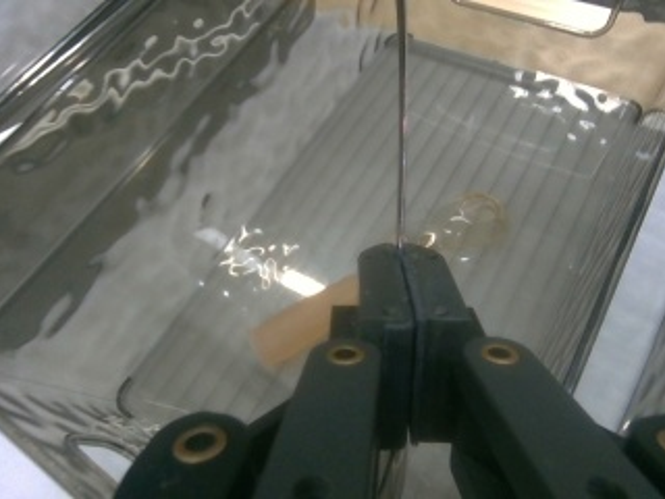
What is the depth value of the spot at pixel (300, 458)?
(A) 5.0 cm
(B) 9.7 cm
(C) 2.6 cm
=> A
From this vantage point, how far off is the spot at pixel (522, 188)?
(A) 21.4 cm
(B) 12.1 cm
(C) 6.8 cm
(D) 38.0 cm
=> A
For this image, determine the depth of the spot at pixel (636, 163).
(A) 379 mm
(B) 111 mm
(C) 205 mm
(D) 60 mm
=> C
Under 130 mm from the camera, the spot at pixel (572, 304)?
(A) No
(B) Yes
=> A
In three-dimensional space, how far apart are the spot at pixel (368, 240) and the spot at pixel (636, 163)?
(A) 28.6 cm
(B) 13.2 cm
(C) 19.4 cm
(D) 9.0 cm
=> B
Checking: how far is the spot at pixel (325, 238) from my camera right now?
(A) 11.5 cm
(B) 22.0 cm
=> B
